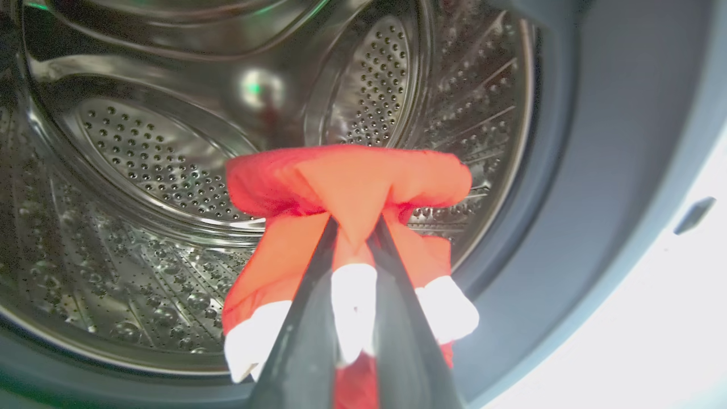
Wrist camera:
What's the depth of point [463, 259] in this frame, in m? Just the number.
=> 0.261
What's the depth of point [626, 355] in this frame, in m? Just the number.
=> 0.211
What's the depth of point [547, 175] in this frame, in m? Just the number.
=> 0.191
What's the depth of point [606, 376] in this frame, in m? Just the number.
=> 0.217
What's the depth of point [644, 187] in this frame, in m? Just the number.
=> 0.131
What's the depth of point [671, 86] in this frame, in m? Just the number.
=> 0.103
